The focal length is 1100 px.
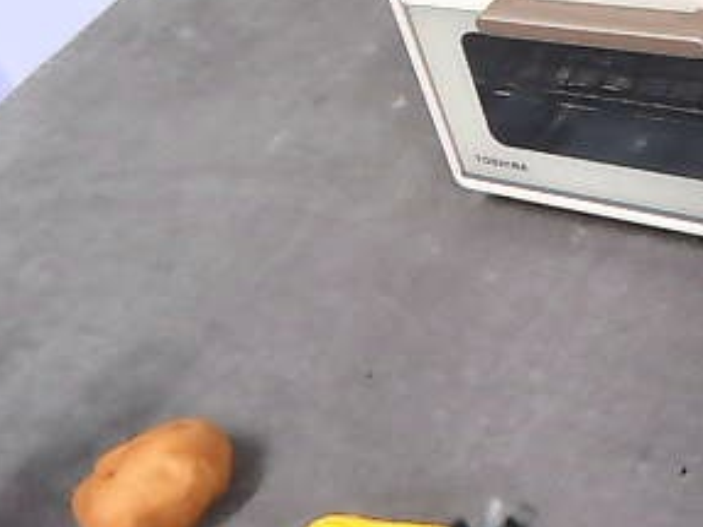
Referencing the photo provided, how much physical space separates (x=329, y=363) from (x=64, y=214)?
0.325 meters

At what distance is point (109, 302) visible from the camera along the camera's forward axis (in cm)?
84.3

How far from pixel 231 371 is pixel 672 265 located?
29.9 cm

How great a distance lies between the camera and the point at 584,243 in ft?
2.374

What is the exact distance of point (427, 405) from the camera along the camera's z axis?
67.1cm

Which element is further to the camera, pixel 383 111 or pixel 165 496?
pixel 383 111

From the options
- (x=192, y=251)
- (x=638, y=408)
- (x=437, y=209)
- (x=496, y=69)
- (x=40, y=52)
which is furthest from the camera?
(x=40, y=52)

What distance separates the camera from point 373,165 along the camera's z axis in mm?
857

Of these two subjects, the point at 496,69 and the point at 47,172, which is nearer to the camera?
the point at 496,69

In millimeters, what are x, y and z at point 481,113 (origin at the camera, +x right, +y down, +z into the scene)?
(82, -95, 703)

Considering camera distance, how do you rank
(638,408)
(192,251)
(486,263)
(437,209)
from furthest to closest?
(192,251), (437,209), (486,263), (638,408)

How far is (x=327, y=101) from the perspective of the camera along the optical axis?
0.938m

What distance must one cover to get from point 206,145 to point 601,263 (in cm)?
38.2

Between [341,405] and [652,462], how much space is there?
0.203 metres

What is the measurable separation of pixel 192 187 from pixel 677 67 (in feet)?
1.464

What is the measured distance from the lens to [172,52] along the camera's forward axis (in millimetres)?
1076

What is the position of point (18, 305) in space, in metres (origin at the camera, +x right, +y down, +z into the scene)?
(-0.249, 0.033, 0.875)

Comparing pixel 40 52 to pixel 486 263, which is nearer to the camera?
pixel 486 263

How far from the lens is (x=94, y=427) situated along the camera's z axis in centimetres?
75.3

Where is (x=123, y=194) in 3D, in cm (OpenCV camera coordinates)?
(-18.3, -5.5, 93.3)

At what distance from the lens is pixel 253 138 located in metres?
0.933

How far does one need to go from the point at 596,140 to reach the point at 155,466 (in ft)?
1.055

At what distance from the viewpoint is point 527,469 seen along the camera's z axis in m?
0.612
